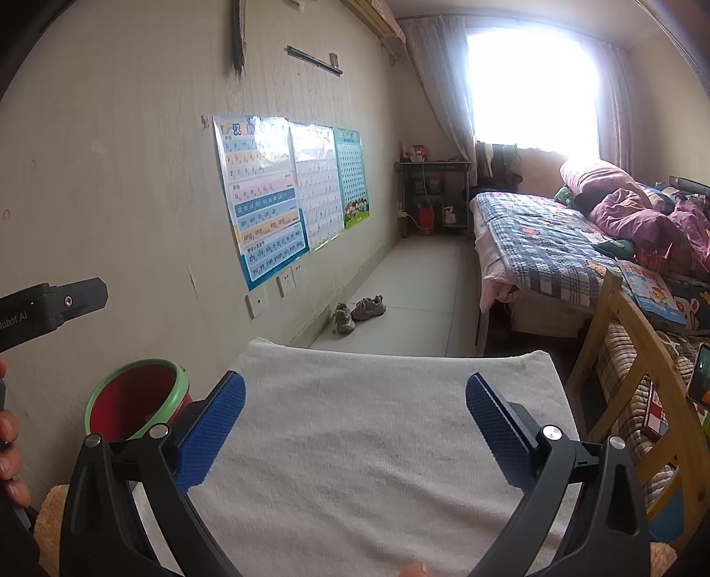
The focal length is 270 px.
From the camera's viewpoint, the closer of the spot at [473, 150] and the spot at [177, 353] is the spot at [177, 353].
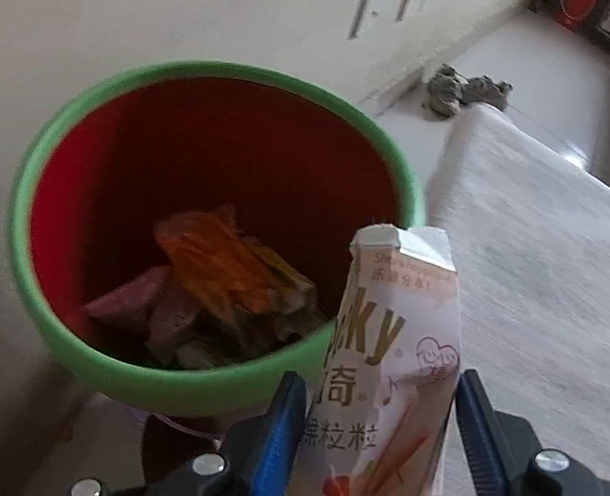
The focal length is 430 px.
From the camera's viewpoint, the closer of the spot at [23, 348] and the spot at [578, 242] is the spot at [578, 242].
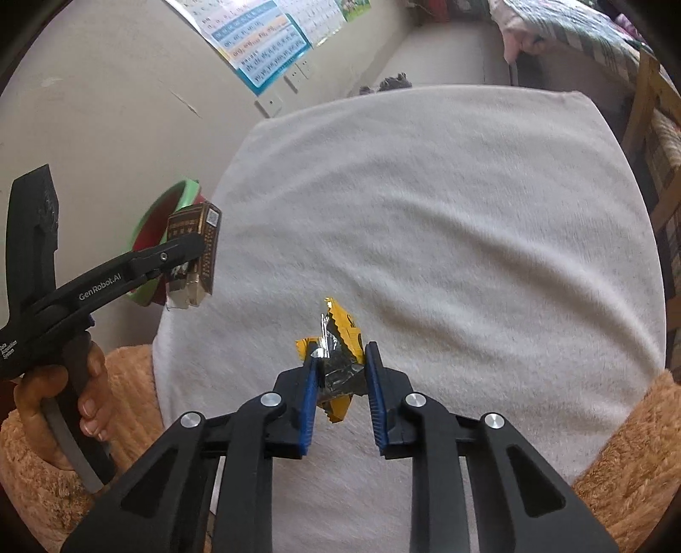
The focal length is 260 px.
From the camera's viewpoint, the closer of the spot at [361, 167] and the spot at [152, 132] is the spot at [361, 167].
